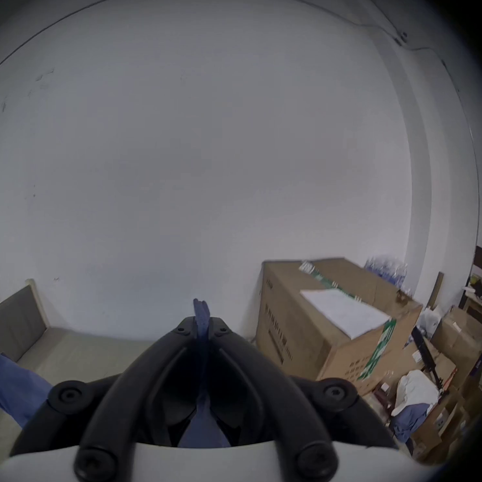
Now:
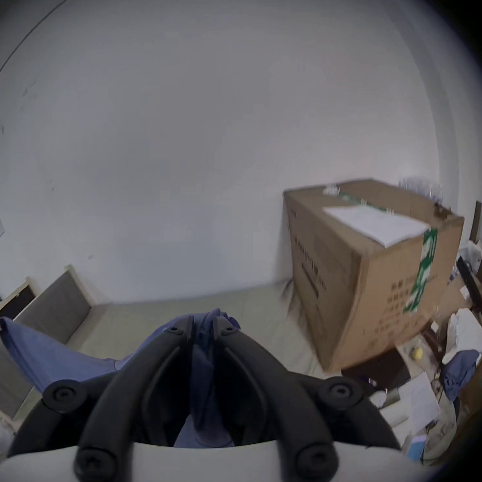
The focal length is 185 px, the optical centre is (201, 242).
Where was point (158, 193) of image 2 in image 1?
[144, 238]
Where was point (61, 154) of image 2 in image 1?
[53, 162]
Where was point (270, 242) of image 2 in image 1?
[240, 303]
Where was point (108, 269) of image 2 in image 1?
[73, 297]
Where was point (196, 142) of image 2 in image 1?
[195, 197]
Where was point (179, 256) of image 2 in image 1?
[150, 302]
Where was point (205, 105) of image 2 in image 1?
[213, 163]
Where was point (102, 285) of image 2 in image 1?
[62, 310]
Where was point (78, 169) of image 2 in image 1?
[66, 185]
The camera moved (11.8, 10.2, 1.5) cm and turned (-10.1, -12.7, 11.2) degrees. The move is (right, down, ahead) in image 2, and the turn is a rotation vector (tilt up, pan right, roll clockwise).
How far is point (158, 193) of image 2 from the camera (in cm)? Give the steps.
Same point in image 1: (144, 238)
Lens distortion: small
Without the rotation = (144, 238) rotated by (10.1, 12.7, -11.2) degrees = (183, 213)
Shift in x = 183 − 158 = 25 px
Pixels from centre = 183 − 201 = -18 px
Depth = (focal length × move right − pixels from centre × move ahead) ÷ shift = (185 × 11.8 − (-18) × 1.5) ÷ 25 = (2183 − (-27)) ÷ 25 = 2210 ÷ 25 = 88.4 cm
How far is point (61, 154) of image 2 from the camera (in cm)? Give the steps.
Same point in image 1: (53, 162)
Lens distortion: too large to triangulate
Depth ≈ 84.9 cm
